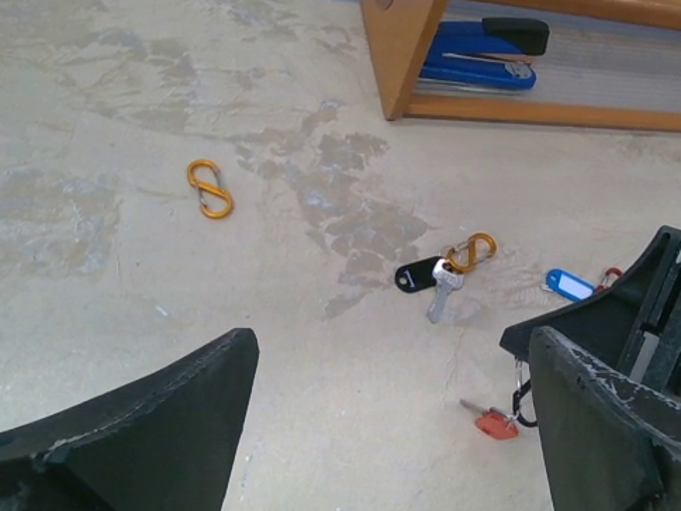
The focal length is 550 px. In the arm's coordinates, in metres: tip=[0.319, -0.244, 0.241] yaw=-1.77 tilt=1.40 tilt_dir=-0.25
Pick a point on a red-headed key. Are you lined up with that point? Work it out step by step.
Red-headed key: at (494, 423)
Where the gripper would land if it went straight down: (299, 480)
Error right in the picture ≈ 0.123 m
Error up in the picture ≈ 0.039 m
Picture right, in the arm's axes = (cos(yaw), sin(yaw)) = (cos(-1.77), sin(-1.77)) = (-0.198, -0.980)
Picture up, in the arm's axes = (-sin(yaw), cos(yaw)) = (0.980, -0.198)
Move = error right × picture right + error up × picture up = 0.123 × (-0.198, -0.980) + 0.039 × (0.980, -0.198) = (0.014, -0.128) m
Goal = tip + move = (0.319, -0.244) + (0.014, -0.128) = (0.333, -0.372) m
Length of the move = √(0.014² + (-0.128)²) = 0.129 m
Lined up (within 0.02 m)? 0.129 ≥ 0.02, so no
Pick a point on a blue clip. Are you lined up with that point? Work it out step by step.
Blue clip: at (566, 285)
Where the gripper would land if it went straight down: (299, 480)
Error right in the picture ≈ 0.200 m
Error up in the picture ≈ 0.160 m
Picture right, in the arm's axes = (cos(yaw), sin(yaw)) = (cos(-1.77), sin(-1.77)) = (-0.198, -0.980)
Picture up, in the arm's axes = (-sin(yaw), cos(yaw)) = (0.980, -0.198)
Move = error right × picture right + error up × picture up = 0.200 × (-0.198, -0.980) + 0.160 × (0.980, -0.198) = (0.117, -0.228) m
Goal = tip + move = (0.319, -0.244) + (0.117, -0.228) = (0.436, -0.472) m
Length of the move = √(0.117² + (-0.228)²) = 0.256 m
Lined up (within 0.02 m)? 0.256 ≥ 0.02, so no
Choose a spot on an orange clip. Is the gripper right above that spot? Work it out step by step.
Orange clip: at (194, 180)
Where the gripper would land if it went straight down: (299, 480)
Error right in the picture ≈ -0.099 m
Error up in the picture ≈ 0.199 m
Picture right, in the arm's axes = (cos(yaw), sin(yaw)) = (cos(-1.77), sin(-1.77)) = (-0.198, -0.980)
Picture up, in the arm's axes = (-sin(yaw), cos(yaw)) = (0.980, -0.198)
Move = error right × picture right + error up × picture up = -0.099 × (-0.198, -0.980) + 0.199 × (0.980, -0.198) = (0.215, 0.058) m
Goal = tip + move = (0.319, -0.244) + (0.215, 0.058) = (0.534, -0.186) m
Length of the move = √(0.215² + 0.058²) = 0.223 m
Lined up (within 0.02 m)? 0.223 ≥ 0.02, so no
